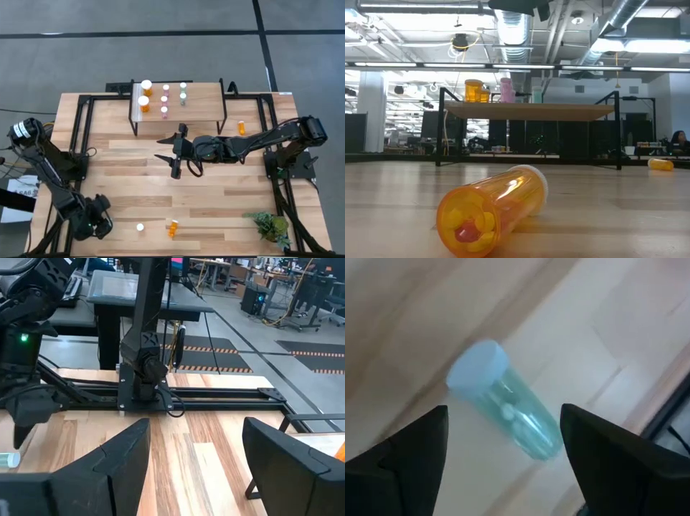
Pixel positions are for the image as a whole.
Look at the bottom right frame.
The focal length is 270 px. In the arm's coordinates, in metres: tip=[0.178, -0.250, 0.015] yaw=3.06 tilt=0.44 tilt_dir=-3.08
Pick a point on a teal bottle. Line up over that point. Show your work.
Teal bottle: at (504, 411)
Going straight down, the gripper lands at: (491, 405)
Error right in the image ≈ 0.007 m
Error up in the image ≈ -0.004 m
Image right, in the arm's axes = (cos(yaw), sin(yaw)) = (cos(3.06), sin(3.06)) = (-0.997, 0.082)
Image up, in the arm's axes = (-sin(yaw), cos(yaw)) = (-0.082, -0.997)
Move = error right · image right + error up · image up = 0.007 · (-0.997, 0.082) + (-0.004) · (-0.082, -0.997) = (-0.007, 0.005) m
Target = tip + move = (0.178, -0.250) + (-0.007, 0.005) = (0.171, -0.245) m
Length of the move = √((-0.007)² + 0.005²) = 0.009 m
Lined up before moving (within 0.02 m)? 0.009 < 0.02, so yes
